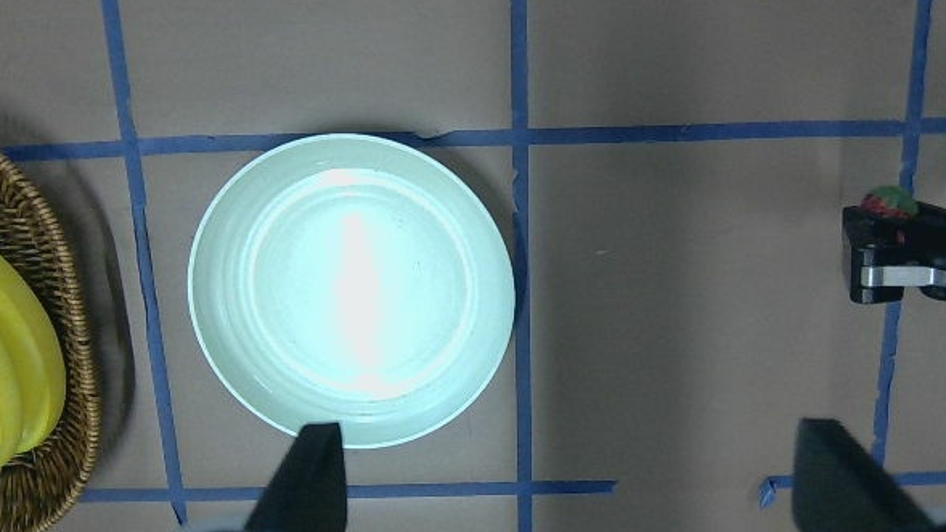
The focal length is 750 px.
### Left or right of the gripper: the plate at <352, 293>?
left

### tcp to the plate at <352, 293> along the approach axis, how far
In inches, please.
12.1 inches

